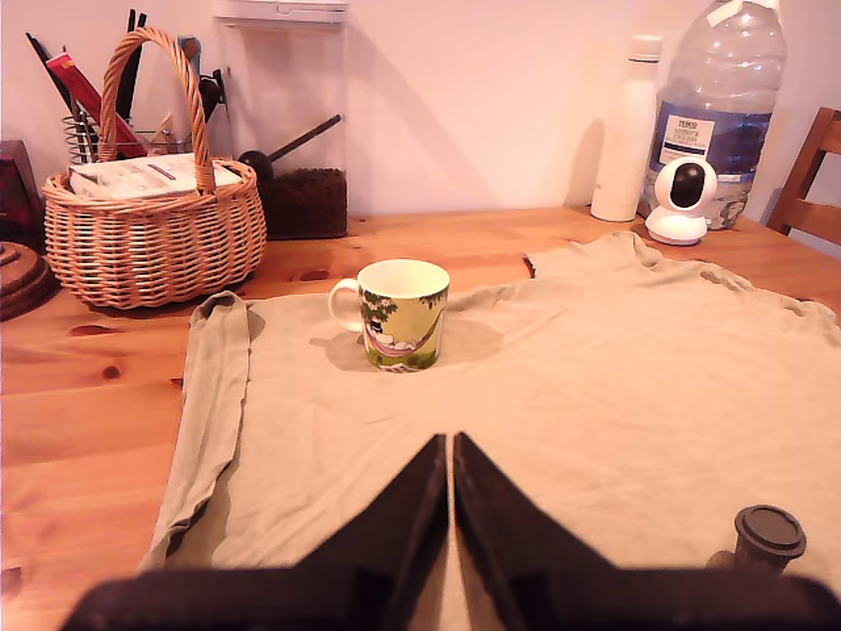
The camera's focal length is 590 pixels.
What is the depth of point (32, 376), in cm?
51.0
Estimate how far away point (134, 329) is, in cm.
58.6
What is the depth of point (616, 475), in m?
0.425
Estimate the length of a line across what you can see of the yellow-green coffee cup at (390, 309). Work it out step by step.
Actual size ≈ 10.5 cm
Opposite edges: (390, 260), (390, 370)
Size in the image = 370 − 260 = 110 px
